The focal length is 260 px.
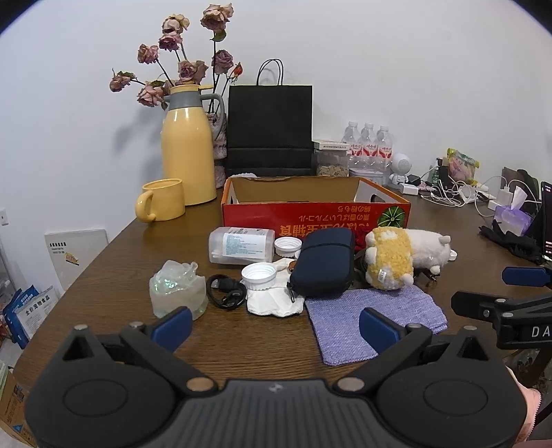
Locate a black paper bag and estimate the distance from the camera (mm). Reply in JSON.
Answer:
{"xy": [270, 127], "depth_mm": 691}

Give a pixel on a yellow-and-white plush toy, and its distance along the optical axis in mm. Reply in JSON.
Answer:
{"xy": [396, 257], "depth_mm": 256}

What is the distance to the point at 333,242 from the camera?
0.316 m

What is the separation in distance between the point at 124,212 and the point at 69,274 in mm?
512

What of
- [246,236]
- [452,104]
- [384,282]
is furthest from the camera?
[452,104]

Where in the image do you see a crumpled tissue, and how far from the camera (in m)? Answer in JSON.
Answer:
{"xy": [273, 301], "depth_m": 0.270}

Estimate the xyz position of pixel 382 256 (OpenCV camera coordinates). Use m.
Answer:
(0.113, 0.009, 0.259)

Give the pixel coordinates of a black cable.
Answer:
(226,291)

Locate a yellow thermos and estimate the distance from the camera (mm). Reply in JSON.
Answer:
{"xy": [188, 148], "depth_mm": 548}

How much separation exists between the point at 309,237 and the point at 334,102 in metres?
0.648

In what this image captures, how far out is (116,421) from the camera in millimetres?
38

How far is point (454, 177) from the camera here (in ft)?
2.748

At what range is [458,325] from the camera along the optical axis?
0.750ft

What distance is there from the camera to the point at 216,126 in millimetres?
672

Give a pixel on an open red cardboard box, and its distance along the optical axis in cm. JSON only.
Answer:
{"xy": [262, 215], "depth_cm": 38.2}

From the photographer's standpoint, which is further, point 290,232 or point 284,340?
point 290,232

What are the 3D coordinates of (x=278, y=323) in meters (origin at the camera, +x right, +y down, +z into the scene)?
(0.003, 0.076, 0.252)

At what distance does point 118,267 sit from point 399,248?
0.393m

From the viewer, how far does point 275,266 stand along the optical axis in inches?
12.79

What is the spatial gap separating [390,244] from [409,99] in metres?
0.819

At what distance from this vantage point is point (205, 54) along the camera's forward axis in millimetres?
650

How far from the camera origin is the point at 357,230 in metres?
0.414

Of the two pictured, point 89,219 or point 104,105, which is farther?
point 89,219
